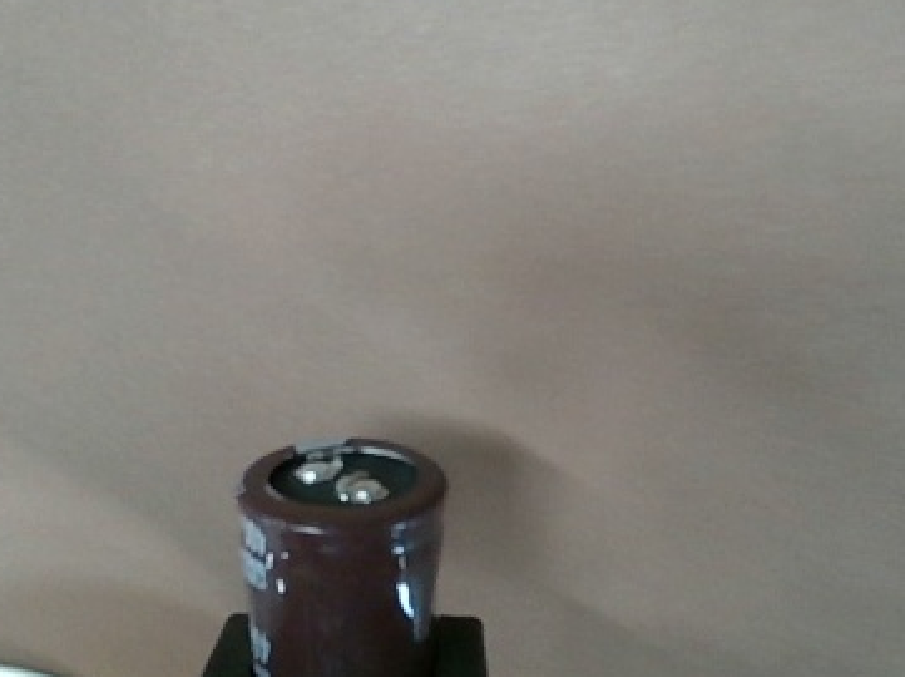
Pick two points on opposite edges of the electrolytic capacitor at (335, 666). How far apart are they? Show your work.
Physical span ≈ 2.5 cm
Edge pixels: (254, 666), (429, 666)
Span in the image = 429 - 254 = 175 px
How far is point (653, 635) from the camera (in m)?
0.176
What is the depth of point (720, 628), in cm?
17.2
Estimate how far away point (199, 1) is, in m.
0.169
